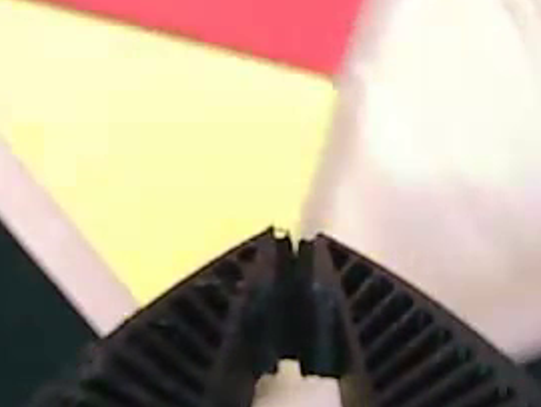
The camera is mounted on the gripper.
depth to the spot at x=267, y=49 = 0.13 m.
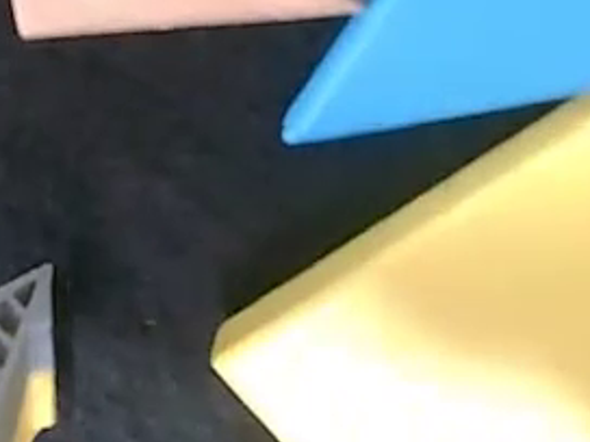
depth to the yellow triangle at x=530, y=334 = 0.12 m.
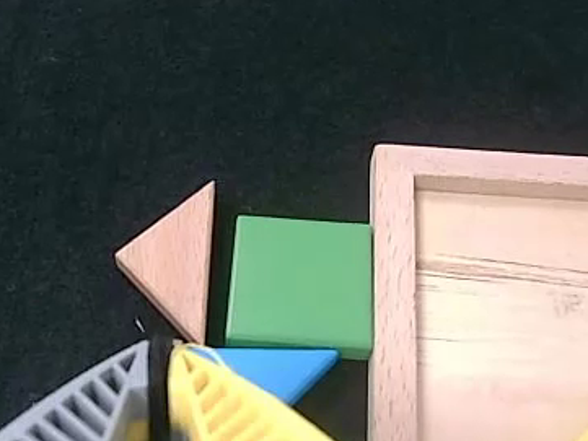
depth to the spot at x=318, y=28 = 0.24 m.
